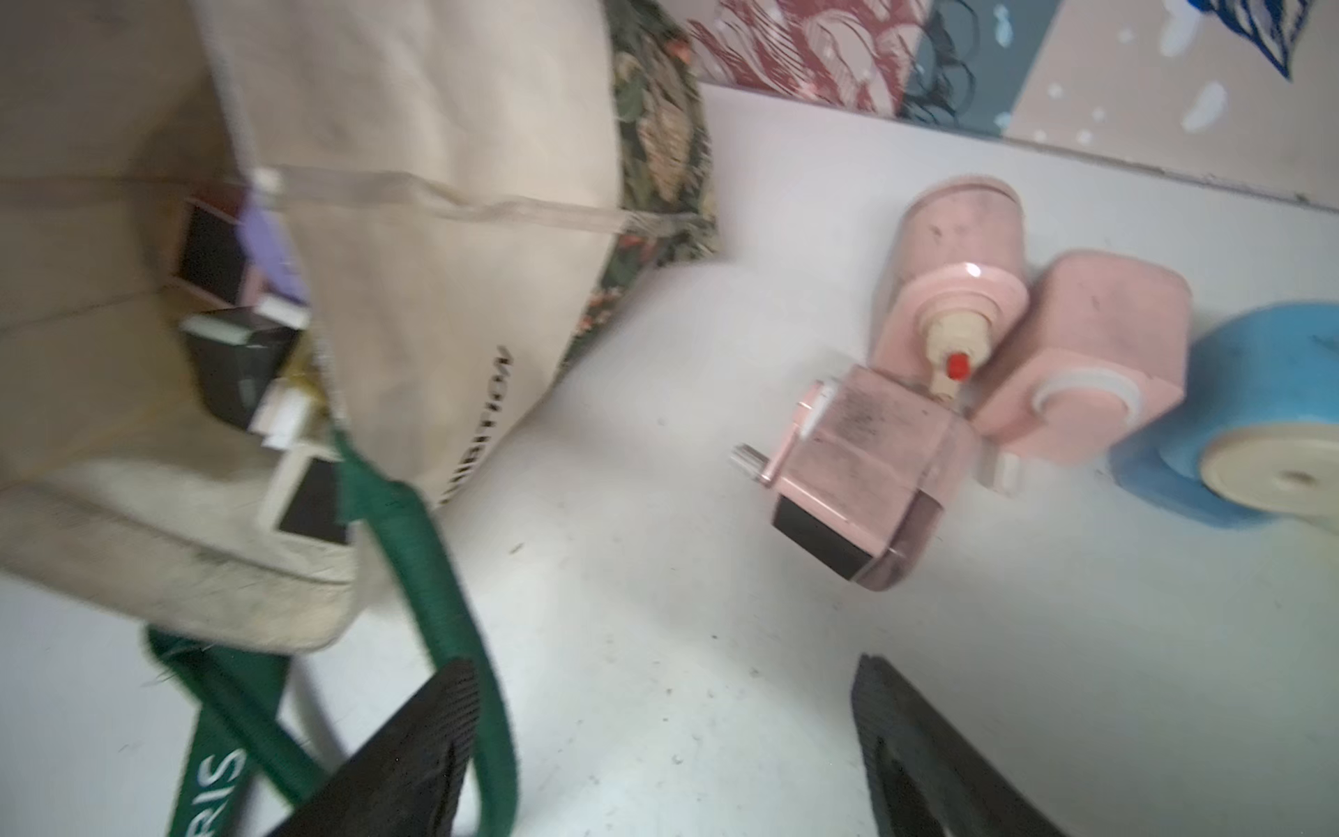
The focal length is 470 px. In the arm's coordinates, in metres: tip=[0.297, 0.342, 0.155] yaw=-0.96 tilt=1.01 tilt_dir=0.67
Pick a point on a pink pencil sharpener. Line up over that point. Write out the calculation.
Pink pencil sharpener: pixel (867, 469)
Spot straight below the gripper: (696, 701)
Error right in the image ~ 0.078 m
Error up in the image ~ 0.082 m
Image right, in the arm's axes = (cos(yaw), sin(yaw)) = (cos(-0.96), sin(-0.96)) = (0.574, -0.819)
Image up, in the arm's axes = (-sin(yaw), cos(yaw)) = (0.819, 0.574)
Move = error right * image right + error up * image up = 0.078 * (0.574, -0.819) + 0.082 * (0.819, 0.574) = (0.112, -0.017) m
Goal = tip + move = (0.297, 0.342) + (0.112, -0.017) = (0.409, 0.325) m
Length of the move = sqrt(0.112**2 + (-0.017)**2) = 0.113 m
Lined up before moving (within 0.02 m)? 0.113 >= 0.02, so no
